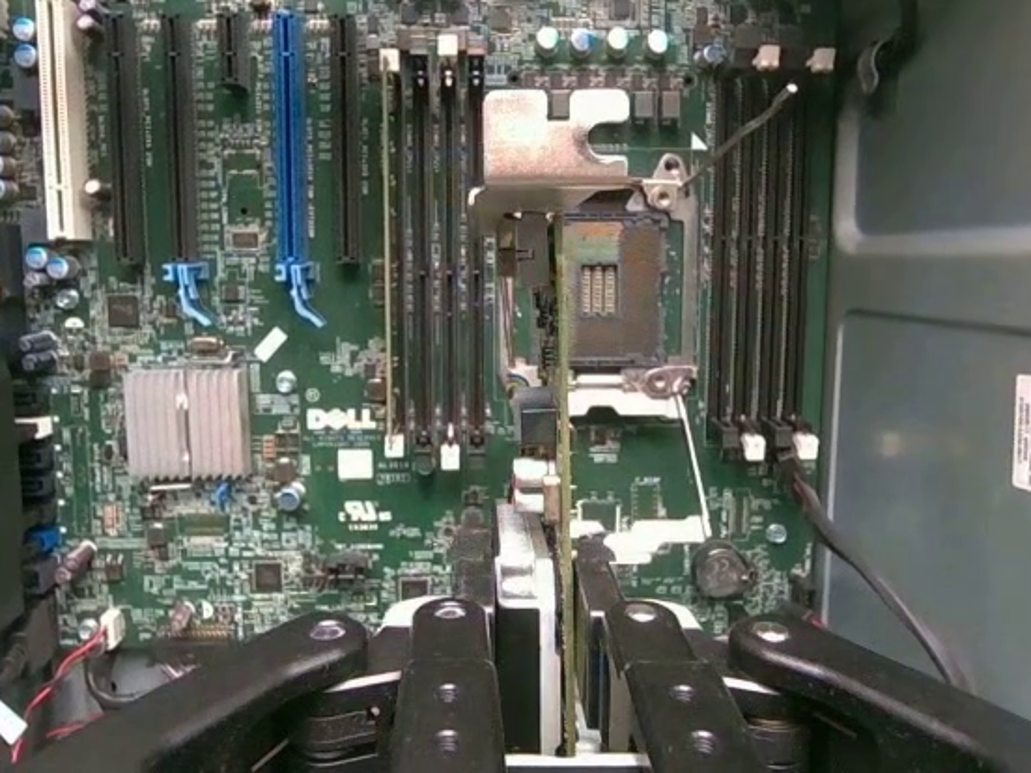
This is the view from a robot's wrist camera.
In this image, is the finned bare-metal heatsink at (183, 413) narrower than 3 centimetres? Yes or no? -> No
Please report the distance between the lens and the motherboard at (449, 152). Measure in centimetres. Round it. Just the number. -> 27
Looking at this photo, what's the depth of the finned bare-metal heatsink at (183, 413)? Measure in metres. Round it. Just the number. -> 0.28
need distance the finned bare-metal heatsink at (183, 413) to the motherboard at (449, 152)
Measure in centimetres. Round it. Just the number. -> 14
